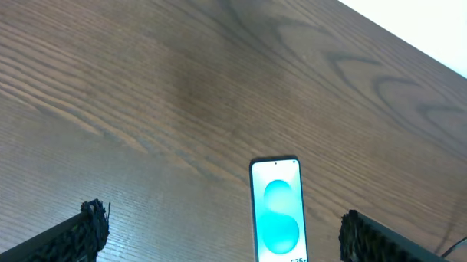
What's the approach-axis offset to the phone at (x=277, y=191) from the fingertips (millimeters)? -> Approx. 210 mm.
In the left-right direction, how far is the phone from the fingers (millimeters)? -> Right: 76 mm.
